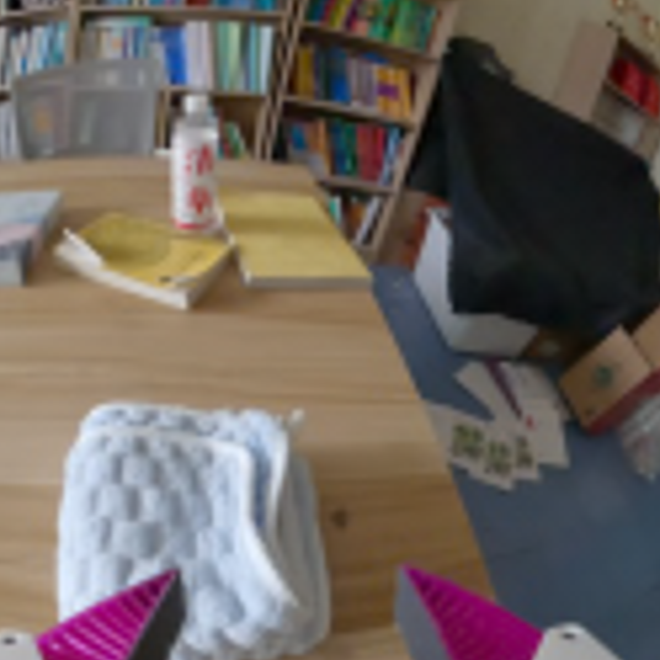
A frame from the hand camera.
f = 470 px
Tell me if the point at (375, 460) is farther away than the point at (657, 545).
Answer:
no
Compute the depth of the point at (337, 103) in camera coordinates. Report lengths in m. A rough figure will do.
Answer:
~1.8m
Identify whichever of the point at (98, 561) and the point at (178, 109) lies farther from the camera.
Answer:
the point at (178, 109)
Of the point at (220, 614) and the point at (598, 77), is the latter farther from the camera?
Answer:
yes
